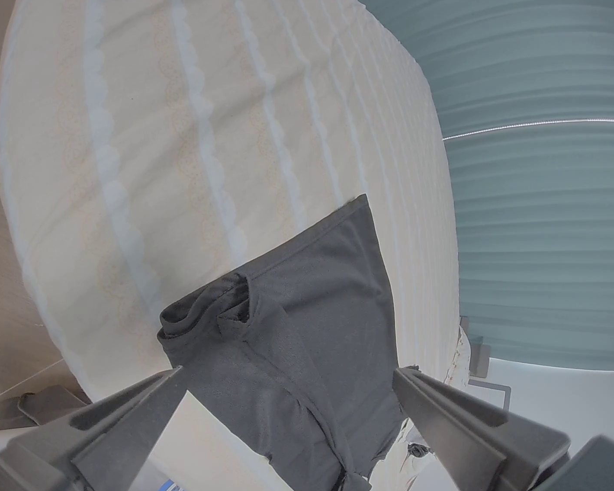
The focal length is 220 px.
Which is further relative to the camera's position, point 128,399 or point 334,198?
point 334,198

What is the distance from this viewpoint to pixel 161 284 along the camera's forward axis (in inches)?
5.21

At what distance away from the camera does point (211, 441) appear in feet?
0.464

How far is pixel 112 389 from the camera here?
0.101 metres

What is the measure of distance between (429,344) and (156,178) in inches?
33.12

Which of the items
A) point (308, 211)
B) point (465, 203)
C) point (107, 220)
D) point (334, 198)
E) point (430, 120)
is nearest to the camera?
point (107, 220)

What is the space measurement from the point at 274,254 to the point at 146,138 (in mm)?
140

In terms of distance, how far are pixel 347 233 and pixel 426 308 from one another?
0.492 m

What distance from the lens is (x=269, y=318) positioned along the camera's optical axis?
19.1 centimetres

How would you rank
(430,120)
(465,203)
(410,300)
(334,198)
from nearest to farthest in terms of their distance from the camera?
(334,198) < (410,300) < (430,120) < (465,203)

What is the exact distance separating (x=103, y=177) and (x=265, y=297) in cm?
15.3

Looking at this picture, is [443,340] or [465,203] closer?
[443,340]

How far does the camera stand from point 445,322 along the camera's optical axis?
0.879 m

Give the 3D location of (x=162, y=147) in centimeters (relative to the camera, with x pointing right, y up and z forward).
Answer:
(-10.0, 7.1, 13.3)

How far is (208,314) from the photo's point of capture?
0.146m

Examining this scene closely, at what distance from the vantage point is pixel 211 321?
15.1 cm

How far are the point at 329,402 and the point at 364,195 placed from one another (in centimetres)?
28.6

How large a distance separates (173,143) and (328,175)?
17.9 centimetres

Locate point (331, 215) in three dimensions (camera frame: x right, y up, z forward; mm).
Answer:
(29, 36, 268)

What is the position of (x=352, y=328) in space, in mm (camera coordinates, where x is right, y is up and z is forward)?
(63, -111, 292)

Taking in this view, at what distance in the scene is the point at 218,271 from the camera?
0.166 m

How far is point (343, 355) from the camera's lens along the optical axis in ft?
0.915

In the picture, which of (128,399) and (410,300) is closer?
(128,399)
